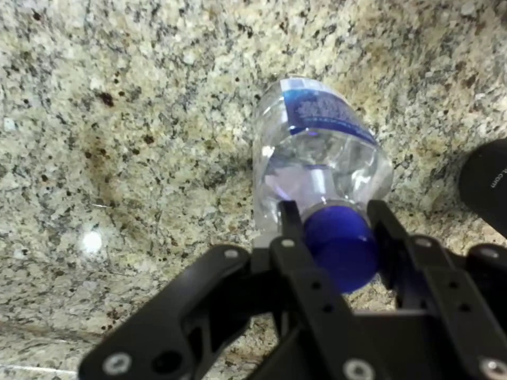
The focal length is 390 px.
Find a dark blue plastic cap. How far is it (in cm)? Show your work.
Pixel: (342, 248)
Opposite edges: (320, 209), (366, 284)
Apparent size = sqrt((366 - 320)**2 + (284 - 209)**2) = 88 px
Physical size ~ 3.3 cm
Distance from the camera = focal length * physical size / apparent size = 390 * 3.3 / 88 = 14.6 cm
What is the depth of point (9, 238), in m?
0.33
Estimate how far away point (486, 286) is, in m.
0.12
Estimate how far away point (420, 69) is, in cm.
29.6
